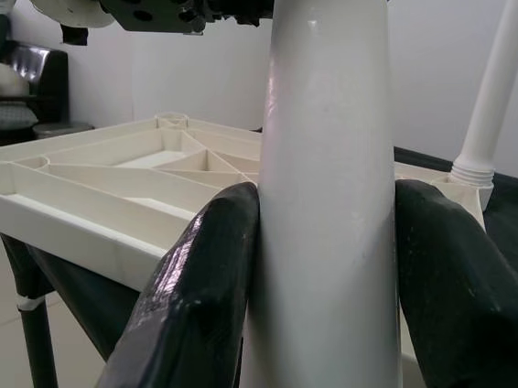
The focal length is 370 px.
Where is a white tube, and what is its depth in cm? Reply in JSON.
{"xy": [324, 298], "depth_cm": 7.4}
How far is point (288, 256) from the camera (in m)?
0.077
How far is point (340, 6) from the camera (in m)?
0.092
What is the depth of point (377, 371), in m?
0.073
